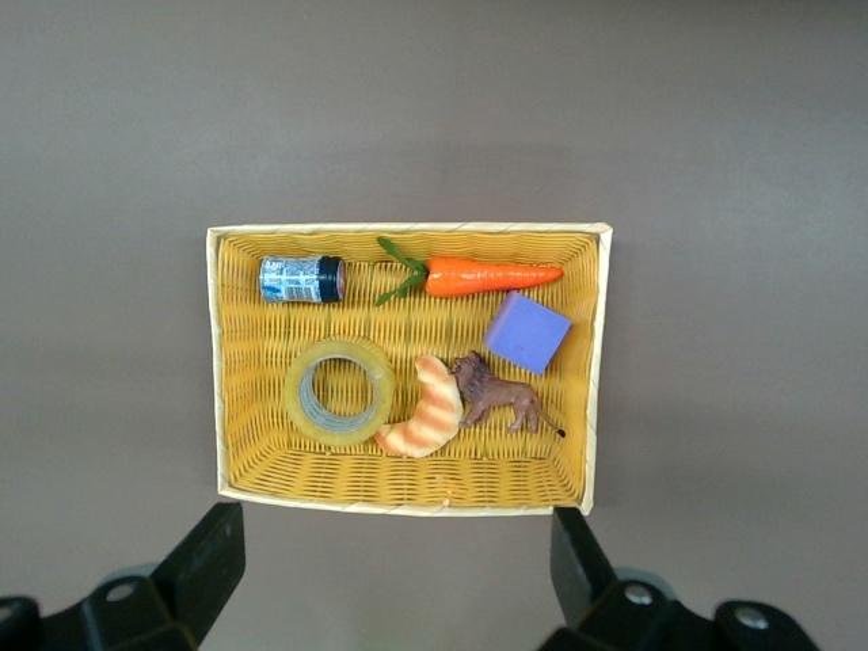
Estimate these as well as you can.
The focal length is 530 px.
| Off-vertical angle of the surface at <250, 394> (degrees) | 19 |
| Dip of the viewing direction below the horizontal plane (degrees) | 83 |
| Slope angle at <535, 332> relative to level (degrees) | 1 |
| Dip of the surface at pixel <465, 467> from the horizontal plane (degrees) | 60 |
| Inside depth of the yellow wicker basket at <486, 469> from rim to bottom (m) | 0.065 |
